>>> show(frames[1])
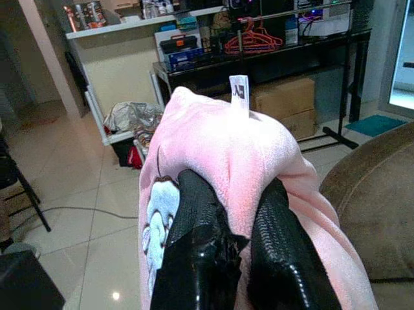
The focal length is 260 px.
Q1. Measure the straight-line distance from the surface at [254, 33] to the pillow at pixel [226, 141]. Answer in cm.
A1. ~154.4 centimeters

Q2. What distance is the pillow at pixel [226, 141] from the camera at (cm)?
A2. Its depth is about 8.2 centimeters.

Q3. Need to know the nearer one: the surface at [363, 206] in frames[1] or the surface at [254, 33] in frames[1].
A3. The surface at [363, 206] in frames[1] is closest.

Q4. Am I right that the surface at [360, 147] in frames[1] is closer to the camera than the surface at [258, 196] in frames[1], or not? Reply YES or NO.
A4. NO.

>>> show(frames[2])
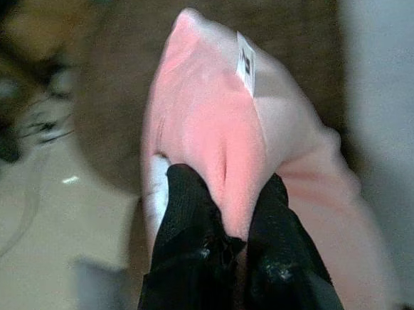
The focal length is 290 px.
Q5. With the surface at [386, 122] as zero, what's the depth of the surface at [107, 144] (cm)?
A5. That's about 20.1 centimeters.

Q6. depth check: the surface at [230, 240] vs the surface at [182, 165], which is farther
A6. The surface at [182, 165] is farther.

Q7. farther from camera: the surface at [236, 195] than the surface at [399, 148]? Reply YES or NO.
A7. NO.

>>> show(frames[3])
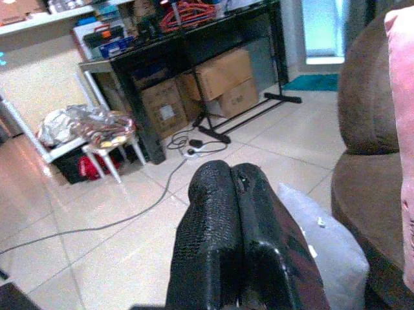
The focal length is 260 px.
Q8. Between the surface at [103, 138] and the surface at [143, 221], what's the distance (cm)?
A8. Roughly 56.6 centimeters.

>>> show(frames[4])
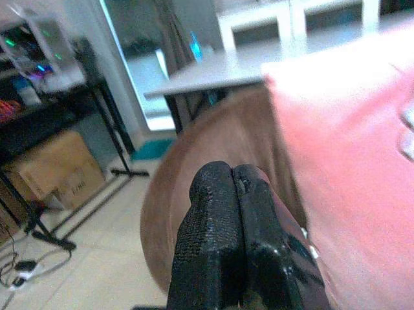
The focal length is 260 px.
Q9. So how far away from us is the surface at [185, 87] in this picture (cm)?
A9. 90.2 centimeters or so.

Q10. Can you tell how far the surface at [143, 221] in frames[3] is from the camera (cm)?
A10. Its depth is about 127.8 centimeters.

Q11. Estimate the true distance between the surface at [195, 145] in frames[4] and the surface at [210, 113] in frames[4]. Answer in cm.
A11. Looks like 12.3 centimeters.

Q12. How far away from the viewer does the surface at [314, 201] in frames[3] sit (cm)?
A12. That's 58.0 centimeters.

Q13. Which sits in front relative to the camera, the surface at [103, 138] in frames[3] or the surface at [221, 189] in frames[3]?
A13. The surface at [221, 189] in frames[3], it seems.

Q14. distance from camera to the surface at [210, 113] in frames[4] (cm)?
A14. About 69.6 centimeters from the camera.

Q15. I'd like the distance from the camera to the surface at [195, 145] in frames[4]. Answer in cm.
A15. Its depth is about 61.7 centimeters.

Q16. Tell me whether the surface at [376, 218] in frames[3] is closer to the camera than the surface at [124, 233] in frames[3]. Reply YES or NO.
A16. YES.

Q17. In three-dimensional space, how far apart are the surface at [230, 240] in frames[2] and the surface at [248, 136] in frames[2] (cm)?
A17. Roughly 2.6 centimeters in a straight line.

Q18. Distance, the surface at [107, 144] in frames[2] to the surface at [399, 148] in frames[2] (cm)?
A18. It's about 40.0 centimeters.

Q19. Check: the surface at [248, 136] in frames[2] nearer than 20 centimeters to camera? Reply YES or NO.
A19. YES.

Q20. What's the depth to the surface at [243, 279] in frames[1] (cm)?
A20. About 6.5 centimeters from the camera.

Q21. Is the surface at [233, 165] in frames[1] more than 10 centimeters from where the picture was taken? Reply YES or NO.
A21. NO.

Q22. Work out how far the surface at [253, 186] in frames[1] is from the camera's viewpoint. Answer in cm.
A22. Approximately 7.0 centimeters.

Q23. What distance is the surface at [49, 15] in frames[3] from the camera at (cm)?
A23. Depth: 162.5 centimeters.

